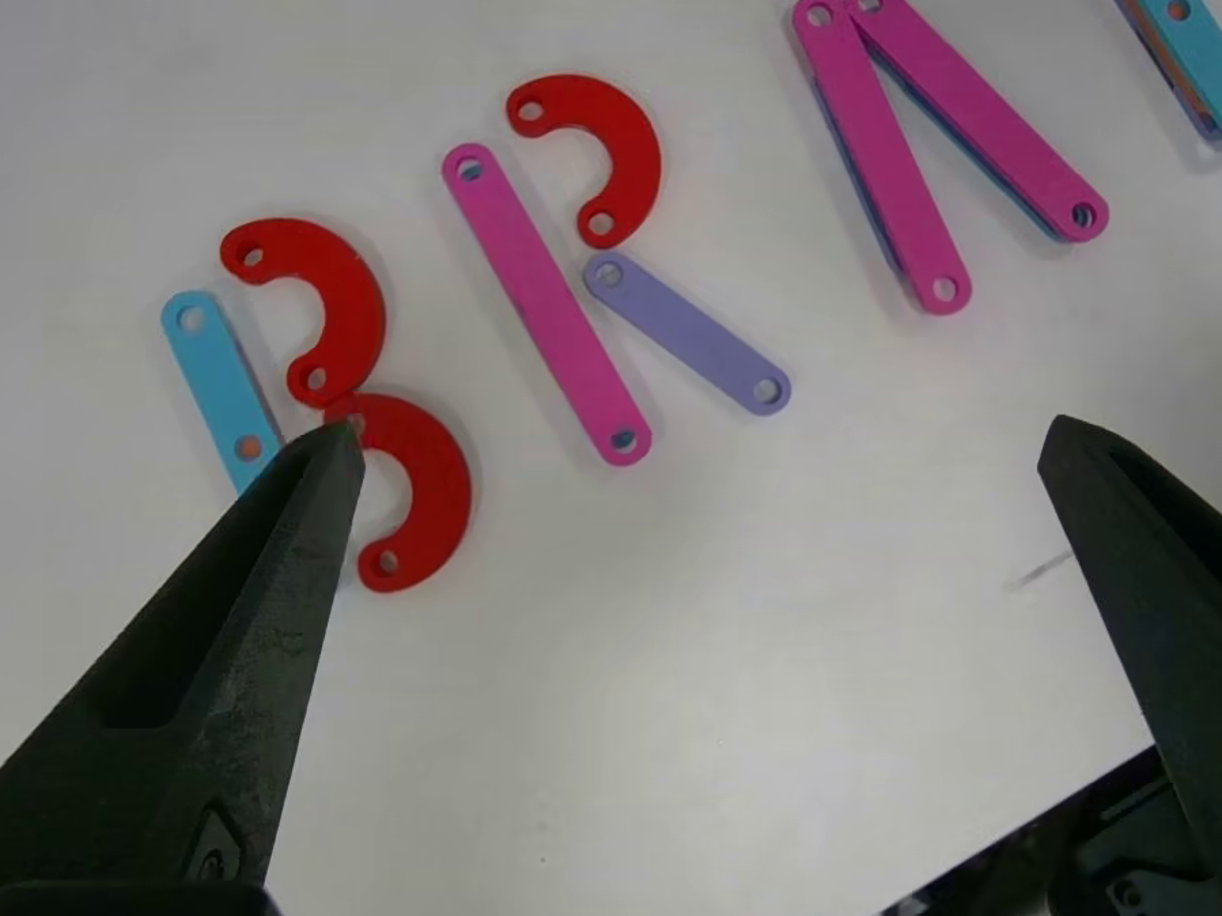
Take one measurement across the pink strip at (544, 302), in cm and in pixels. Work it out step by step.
True span: about 13.1 cm
Opposite edges: (456, 147), (635, 461)
Span in the image = sqrt((635 - 456)^2 + (461 - 147)^2) = 361 px
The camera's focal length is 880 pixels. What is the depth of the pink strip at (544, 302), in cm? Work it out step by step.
Depth = focal length * true span / span in the image = 880 * 13.1 / 361 = 31.9 cm
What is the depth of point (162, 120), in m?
0.324
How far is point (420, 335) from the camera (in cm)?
32.0
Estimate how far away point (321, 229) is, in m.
0.315
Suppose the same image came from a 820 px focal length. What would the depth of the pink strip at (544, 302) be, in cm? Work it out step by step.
Depth = focal length * true span / span in the image = 820 * 13.1 / 361 = 29.8 cm
